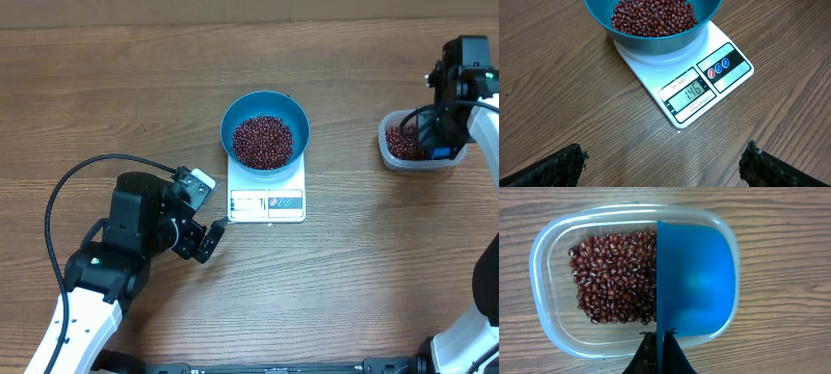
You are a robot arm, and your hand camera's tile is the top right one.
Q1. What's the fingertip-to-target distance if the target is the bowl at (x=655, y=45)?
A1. 126 millimeters

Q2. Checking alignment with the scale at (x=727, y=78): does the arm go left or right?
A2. right

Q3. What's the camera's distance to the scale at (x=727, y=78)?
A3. 248 millimeters

